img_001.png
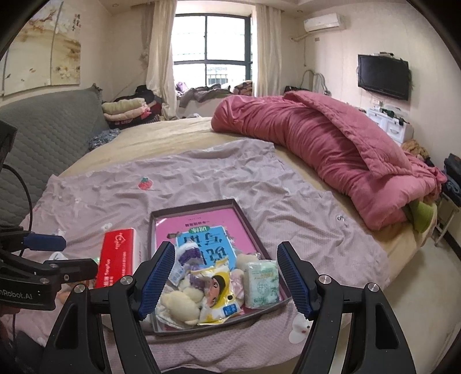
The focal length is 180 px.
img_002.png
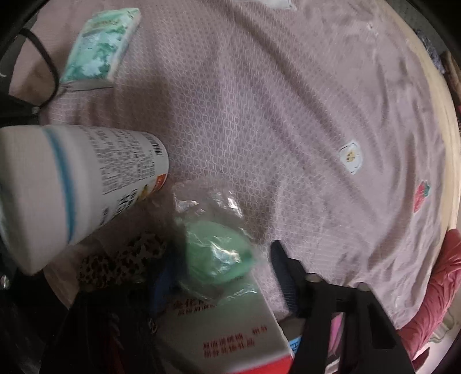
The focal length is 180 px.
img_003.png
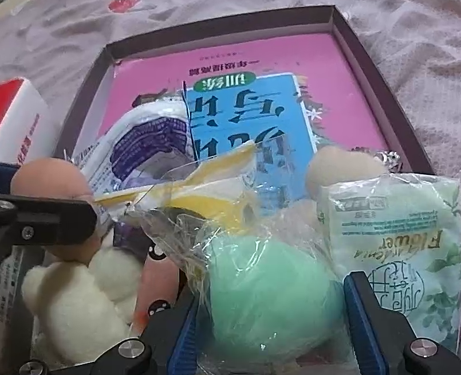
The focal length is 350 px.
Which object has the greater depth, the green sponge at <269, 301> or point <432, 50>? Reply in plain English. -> That would be point <432, 50>.
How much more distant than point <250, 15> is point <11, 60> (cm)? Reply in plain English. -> Point <11, 60> is farther by 16.7 cm.
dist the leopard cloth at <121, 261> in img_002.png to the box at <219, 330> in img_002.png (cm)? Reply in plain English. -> The distance is about 8.3 cm.
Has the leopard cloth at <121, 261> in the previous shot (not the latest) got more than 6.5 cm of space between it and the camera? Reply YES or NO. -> YES
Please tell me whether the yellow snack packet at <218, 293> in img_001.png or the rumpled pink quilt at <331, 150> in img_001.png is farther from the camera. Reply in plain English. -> Probably the rumpled pink quilt.
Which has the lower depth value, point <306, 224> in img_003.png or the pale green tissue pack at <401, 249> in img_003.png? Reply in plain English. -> The pale green tissue pack at <401, 249> in img_003.png, I think.
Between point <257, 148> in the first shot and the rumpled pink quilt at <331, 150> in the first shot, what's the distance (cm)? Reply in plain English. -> 34.9 cm or so.
